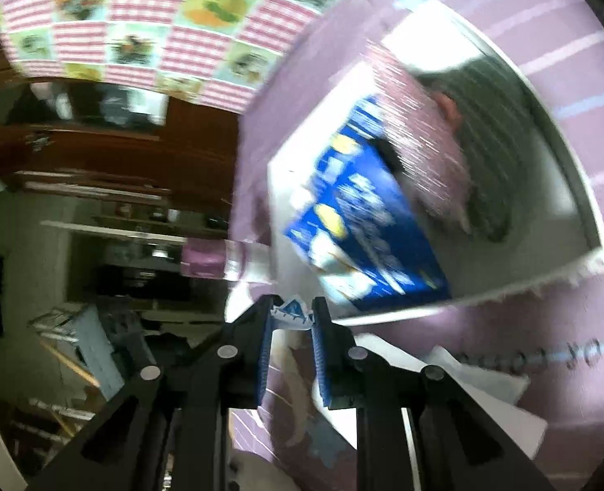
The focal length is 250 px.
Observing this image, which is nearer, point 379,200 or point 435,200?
point 435,200

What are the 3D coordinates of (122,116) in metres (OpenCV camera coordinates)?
(-0.568, -0.411, 0.578)

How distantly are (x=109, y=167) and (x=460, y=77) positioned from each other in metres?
1.177

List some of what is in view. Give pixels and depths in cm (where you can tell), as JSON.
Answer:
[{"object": "packet", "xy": [359, 233], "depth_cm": 15.4}, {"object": "small white-and-blue torn scrap", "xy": [291, 311]}]

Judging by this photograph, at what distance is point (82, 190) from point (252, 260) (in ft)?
4.340

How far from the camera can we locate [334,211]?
0.165 meters

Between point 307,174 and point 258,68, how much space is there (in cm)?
33.0

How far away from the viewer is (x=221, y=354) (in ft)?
0.239

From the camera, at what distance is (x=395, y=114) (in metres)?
0.097

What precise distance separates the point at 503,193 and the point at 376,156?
70 millimetres

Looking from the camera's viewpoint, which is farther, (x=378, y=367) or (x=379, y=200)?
(x=379, y=200)

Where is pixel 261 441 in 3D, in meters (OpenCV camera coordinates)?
(-0.065, 0.342, 0.340)

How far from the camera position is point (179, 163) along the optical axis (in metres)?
0.875

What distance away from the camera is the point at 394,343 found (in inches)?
6.73

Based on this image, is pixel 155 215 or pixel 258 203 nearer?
pixel 258 203

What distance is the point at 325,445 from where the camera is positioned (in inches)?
8.29

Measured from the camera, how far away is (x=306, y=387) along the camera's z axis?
25.7 cm

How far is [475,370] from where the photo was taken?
0.107 metres
